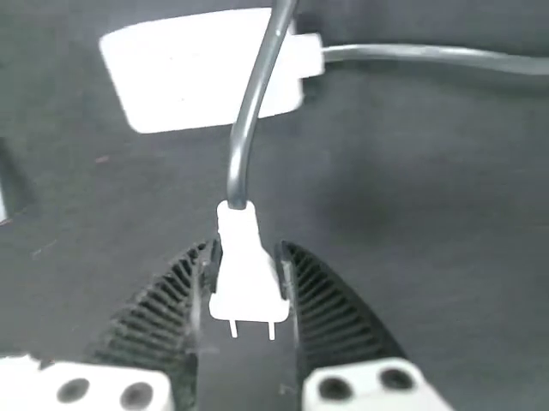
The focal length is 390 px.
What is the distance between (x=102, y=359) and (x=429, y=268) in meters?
0.139

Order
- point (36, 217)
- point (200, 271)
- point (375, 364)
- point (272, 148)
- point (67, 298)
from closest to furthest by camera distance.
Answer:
point (375, 364) < point (200, 271) < point (272, 148) < point (36, 217) < point (67, 298)

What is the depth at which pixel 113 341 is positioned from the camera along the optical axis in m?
0.085

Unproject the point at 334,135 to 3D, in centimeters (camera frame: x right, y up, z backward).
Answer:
(2.4, 2.3, -14.3)

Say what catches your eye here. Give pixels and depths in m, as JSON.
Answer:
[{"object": "white socket", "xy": [205, 73], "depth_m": 0.115}, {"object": "plug", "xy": [246, 288], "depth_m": 0.118}]

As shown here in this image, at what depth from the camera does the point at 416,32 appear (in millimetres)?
122

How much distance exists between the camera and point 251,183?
156 mm

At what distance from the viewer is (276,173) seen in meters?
0.153

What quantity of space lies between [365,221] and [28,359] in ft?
0.719

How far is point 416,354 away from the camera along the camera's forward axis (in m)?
0.202

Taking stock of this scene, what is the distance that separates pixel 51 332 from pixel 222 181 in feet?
0.481

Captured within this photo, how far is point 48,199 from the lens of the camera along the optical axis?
170 millimetres

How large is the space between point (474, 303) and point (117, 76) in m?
0.176

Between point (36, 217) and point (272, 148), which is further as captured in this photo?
point (36, 217)

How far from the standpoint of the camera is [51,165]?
16.0 cm

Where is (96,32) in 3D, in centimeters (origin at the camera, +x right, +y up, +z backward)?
(-5.8, 5.6, -13.0)

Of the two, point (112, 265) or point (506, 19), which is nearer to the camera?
point (506, 19)

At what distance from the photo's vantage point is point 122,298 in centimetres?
20.0
